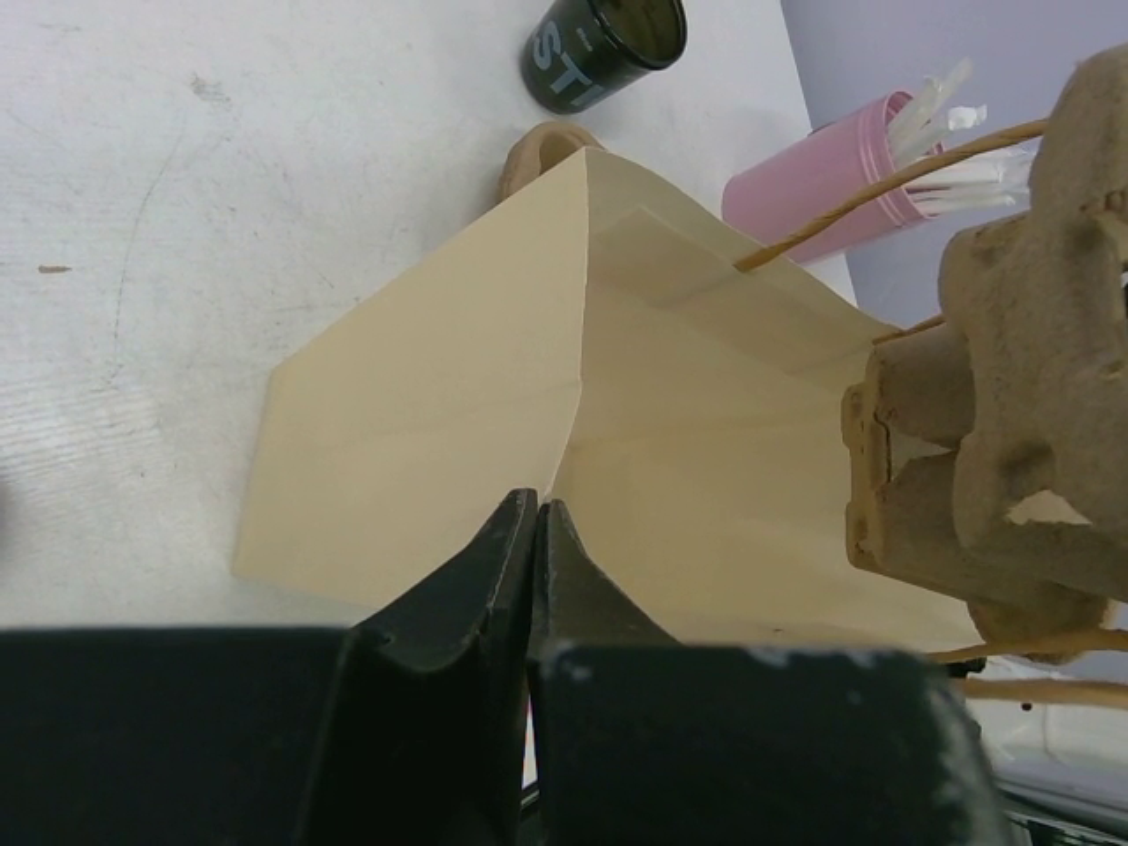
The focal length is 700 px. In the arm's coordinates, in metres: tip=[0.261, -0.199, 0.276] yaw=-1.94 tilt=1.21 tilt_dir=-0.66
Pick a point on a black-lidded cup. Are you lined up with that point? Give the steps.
Black-lidded cup: at (589, 48)
Spot straight below the gripper: (384, 532)
Offset right in the picture ≈ 0.158 m
Offset up in the picture ≈ 0.332 m
Picture right, in the arm's axes = (cos(yaw), sin(yaw)) = (cos(-1.94), sin(-1.94)) = (-0.361, -0.933)
Picture up, in the arm's axes = (-sin(yaw), cos(yaw)) = (0.933, -0.361)
Move = offset right × picture right + offset up × picture up = 0.158 × (-0.361, -0.933) + 0.332 × (0.933, -0.361) = (0.253, -0.267) m
Goal = tip + move = (0.261, -0.199) + (0.253, -0.267) = (0.514, -0.466) m
Length of the move = √(0.253² + (-0.267)²) = 0.368 m
Lined up (within 0.02 m)? 0.368 ≥ 0.02, so no
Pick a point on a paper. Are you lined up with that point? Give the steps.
Paper: at (483, 369)
Spot straight below the gripper: (384, 532)
Offset right in the picture ≈ 0.005 m
Offset up in the picture ≈ 0.042 m
Picture right, in the arm's axes = (cos(yaw), sin(yaw)) = (cos(-1.94), sin(-1.94)) = (-0.361, -0.933)
Picture up, in the arm's axes = (-sin(yaw), cos(yaw)) = (0.933, -0.361)
Move = offset right × picture right + offset up × picture up = 0.005 × (-0.361, -0.933) + 0.042 × (0.933, -0.361) = (0.037, -0.020) m
Goal = tip + move = (0.261, -0.199) + (0.037, -0.020) = (0.298, -0.219) m
Length of the move = √(0.037² + (-0.020)²) = 0.042 m
Lined up (within 0.02 m)? 0.042 ≥ 0.02, so no
